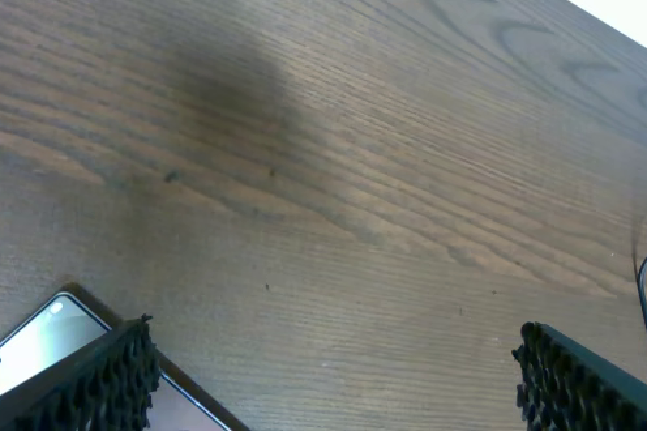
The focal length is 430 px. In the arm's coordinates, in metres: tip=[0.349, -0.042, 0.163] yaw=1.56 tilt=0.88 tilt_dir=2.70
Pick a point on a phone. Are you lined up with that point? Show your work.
Phone: pixel (63, 327)
Going straight down, the gripper lands at: (209, 339)
Gap right in the image ≈ -0.071 m
Gap up in the image ≈ 0.005 m
Image right, in the arm's axes = (cos(yaw), sin(yaw)) = (cos(1.56), sin(1.56)) = (0.011, 1.000)
Image up, in the arm's axes = (-sin(yaw), cos(yaw)) = (-1.000, 0.011)
Move = gap right · image right + gap up · image up = -0.071 · (0.011, 1.000) + 0.005 · (-1.000, 0.011) = (-0.006, -0.071) m
Goal = tip + move = (0.349, -0.042) + (-0.006, -0.071) = (0.343, -0.113) m
Distance to move = √((-0.006)² + (-0.071)²) = 0.071 m
Lined up (within 0.02 m)? 0.071 ≥ 0.02, so no
